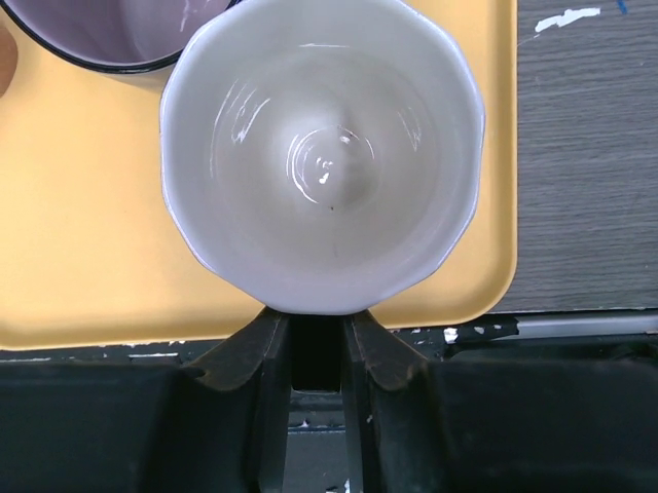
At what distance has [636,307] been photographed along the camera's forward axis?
0.724 ft

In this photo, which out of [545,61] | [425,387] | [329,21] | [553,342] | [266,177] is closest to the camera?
[425,387]

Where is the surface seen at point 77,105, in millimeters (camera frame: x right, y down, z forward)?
(-129, -77, 210)

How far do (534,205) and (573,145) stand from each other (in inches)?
1.41

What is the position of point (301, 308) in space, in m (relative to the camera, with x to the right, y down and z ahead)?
(-0.006, 0.016, 0.111)

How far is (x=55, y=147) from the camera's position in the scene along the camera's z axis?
8.45 inches

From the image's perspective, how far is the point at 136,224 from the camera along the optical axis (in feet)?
0.722

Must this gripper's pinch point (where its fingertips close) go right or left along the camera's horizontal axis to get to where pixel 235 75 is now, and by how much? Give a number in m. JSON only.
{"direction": "left", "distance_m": 0.022}

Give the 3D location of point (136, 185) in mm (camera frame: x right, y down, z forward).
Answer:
(-101, -35, 216)

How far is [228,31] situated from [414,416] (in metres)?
0.099

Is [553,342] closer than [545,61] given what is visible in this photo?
No

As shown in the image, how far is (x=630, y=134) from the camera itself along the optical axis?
205mm

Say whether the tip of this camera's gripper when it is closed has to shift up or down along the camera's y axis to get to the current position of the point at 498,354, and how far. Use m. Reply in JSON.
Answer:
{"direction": "down", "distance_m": 0.039}

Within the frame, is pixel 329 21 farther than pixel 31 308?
No

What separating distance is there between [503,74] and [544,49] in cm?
2.6

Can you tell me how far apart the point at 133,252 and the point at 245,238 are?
13.2 cm

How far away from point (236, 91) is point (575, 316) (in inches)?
8.39

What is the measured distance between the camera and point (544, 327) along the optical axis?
0.223 metres

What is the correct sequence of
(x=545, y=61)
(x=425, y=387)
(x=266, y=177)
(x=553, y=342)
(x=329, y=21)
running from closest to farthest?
(x=425, y=387) < (x=329, y=21) < (x=266, y=177) < (x=545, y=61) < (x=553, y=342)

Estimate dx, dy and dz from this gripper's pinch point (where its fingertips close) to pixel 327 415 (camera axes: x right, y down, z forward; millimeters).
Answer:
(4, 79, 87)

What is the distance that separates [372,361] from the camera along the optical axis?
82 mm

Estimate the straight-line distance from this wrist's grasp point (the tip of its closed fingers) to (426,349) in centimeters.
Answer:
10.6

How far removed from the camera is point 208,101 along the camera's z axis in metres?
0.110

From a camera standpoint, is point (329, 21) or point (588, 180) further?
point (588, 180)

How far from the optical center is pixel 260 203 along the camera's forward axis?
12.7cm

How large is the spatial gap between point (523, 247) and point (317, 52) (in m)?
0.160

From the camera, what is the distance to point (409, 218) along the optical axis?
0.390 ft
